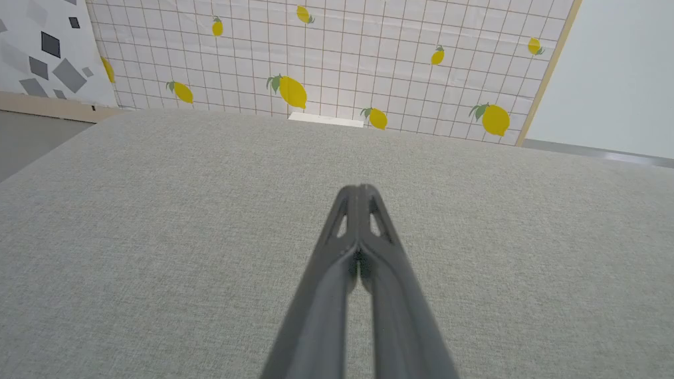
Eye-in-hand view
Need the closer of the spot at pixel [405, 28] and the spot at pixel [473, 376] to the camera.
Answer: the spot at pixel [473, 376]
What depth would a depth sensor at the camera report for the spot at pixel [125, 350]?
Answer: 19.1 centimeters
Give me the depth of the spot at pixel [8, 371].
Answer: 17.6 centimeters
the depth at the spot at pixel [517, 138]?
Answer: 93.6 centimeters
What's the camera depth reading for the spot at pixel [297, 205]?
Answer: 29.8 centimeters
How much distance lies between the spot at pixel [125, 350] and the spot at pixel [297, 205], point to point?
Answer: 15.8 centimeters
